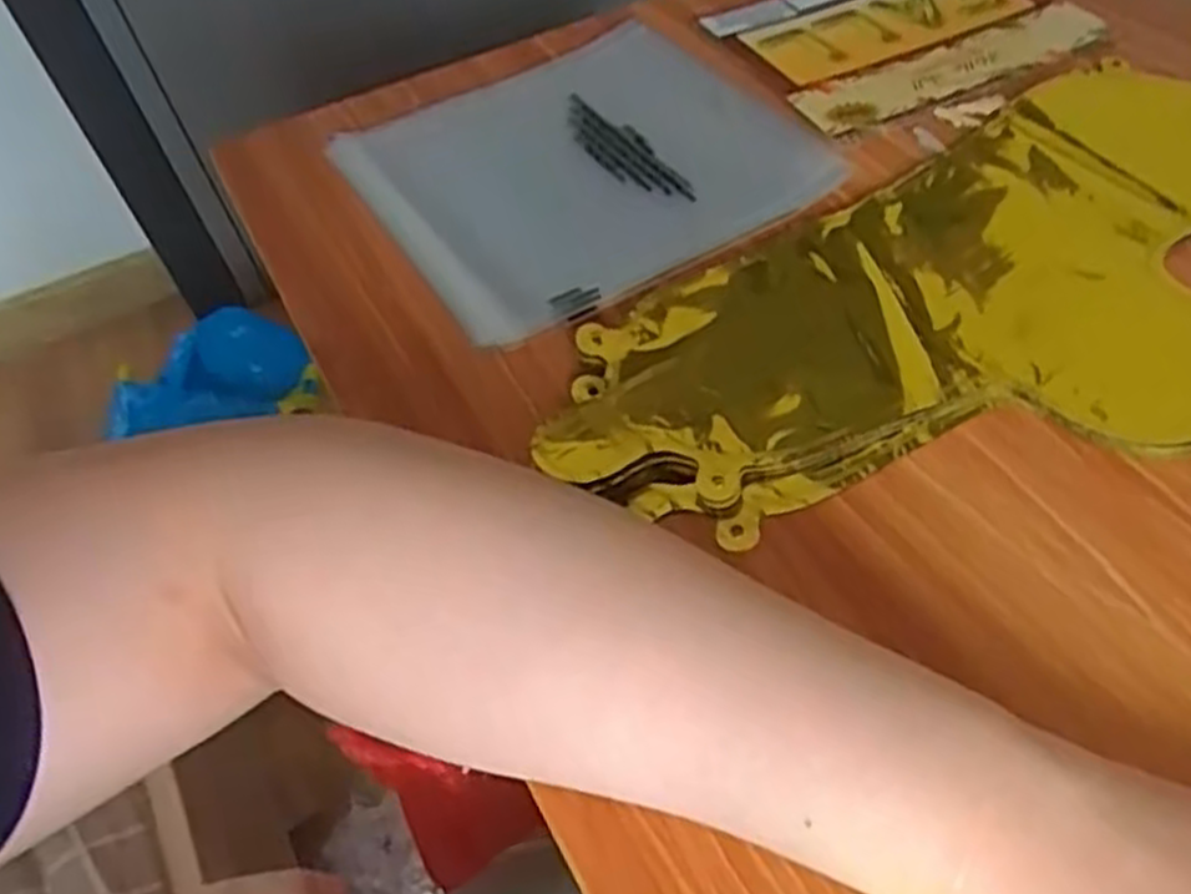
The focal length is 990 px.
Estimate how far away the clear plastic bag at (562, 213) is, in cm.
50.6
